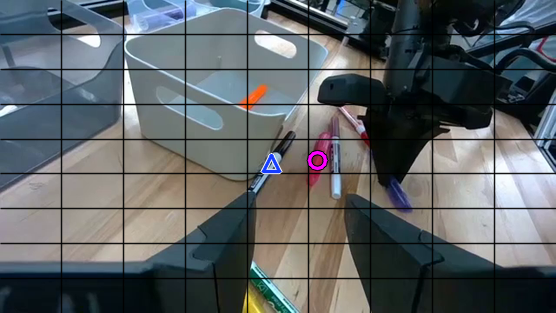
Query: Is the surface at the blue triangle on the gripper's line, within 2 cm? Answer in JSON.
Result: {"answer": false}
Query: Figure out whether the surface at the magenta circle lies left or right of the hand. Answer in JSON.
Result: {"answer": "right"}
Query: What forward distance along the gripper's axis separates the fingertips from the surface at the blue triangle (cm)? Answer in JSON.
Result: {"answer_cm": 17.4}
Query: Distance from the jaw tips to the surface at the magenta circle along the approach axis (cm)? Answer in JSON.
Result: {"answer_cm": 20.7}
